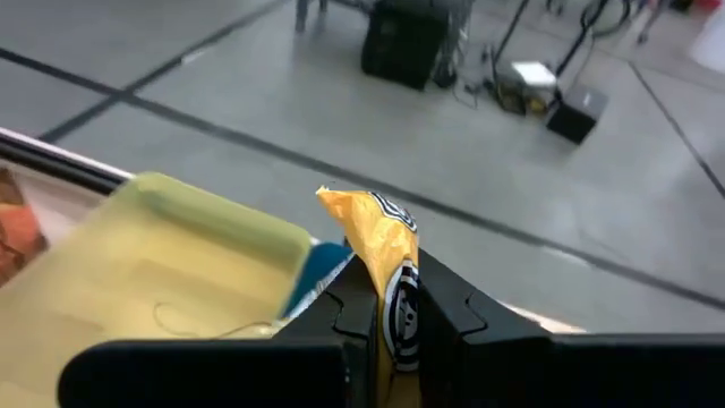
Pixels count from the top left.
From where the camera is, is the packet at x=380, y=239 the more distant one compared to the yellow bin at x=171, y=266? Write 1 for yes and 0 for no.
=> 0
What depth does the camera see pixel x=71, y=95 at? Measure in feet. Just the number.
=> 5.8
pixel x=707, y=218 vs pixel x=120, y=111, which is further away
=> pixel x=707, y=218
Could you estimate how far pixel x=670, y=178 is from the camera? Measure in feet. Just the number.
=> 8.6
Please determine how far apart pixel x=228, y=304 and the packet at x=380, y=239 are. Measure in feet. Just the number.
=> 1.0
